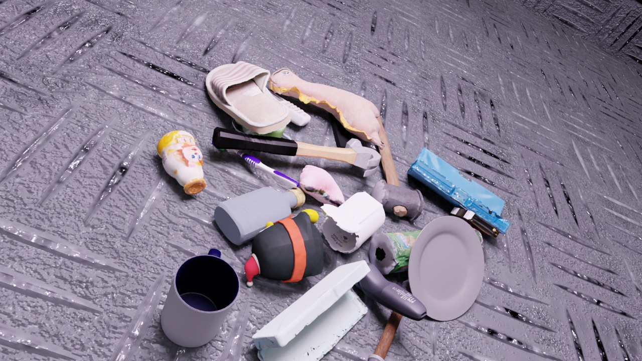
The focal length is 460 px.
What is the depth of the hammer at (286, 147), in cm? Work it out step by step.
Opposite edges: (214, 129), (380, 161)
Actual span parallel to the image plane ≈ 31.7 cm
Apparent span = √((380 - 214)² + (161 - 129)²) = 169 px
Depth = focal length × actual span / apparent span = 460 × 31.7 / 169 = 86.3 cm
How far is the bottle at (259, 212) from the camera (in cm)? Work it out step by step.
Opposite edges: (221, 231), (299, 188)
Actual span parallel to the image plane ≈ 14.7 cm
Apparent span = √((299 - 221)² + (231 - 188)²) = 89 px
Depth = focal length × actual span / apparent span = 460 × 14.7 / 89 = 76.0 cm
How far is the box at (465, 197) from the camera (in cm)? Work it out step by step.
Opposite edges: (414, 160), (509, 226)
Actual span parallel to the image plane ≈ 25.3 cm
Apparent span = √((509 - 414)² + (226 - 160)²) = 116 px
Depth = focal length × actual span / apparent span = 460 × 25.3 / 116 = 100.3 cm
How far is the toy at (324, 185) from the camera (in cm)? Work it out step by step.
Opposite edges: (300, 173), (344, 201)
Actual span parallel to the image plane ≈ 9.5 cm
Apparent span = √((344 - 300)² + (201 - 173)²) = 52 px
Depth = focal length × actual span / apparent span = 460 × 9.5 / 52 = 84.0 cm
